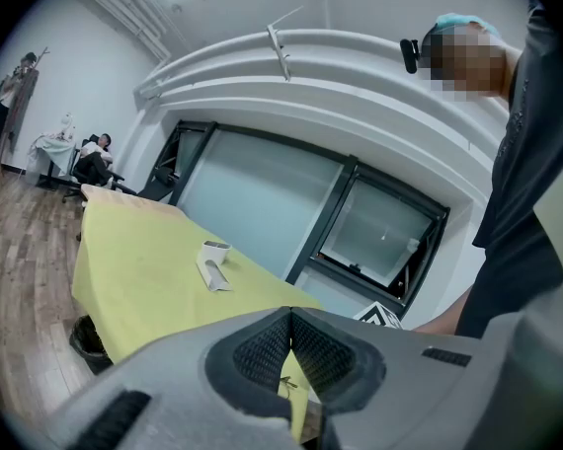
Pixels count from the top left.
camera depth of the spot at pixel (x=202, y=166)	1.637 m
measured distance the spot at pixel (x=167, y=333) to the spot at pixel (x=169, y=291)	0.136 m
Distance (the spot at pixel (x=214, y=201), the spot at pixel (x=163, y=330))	1.443 m
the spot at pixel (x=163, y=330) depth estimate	0.217 m
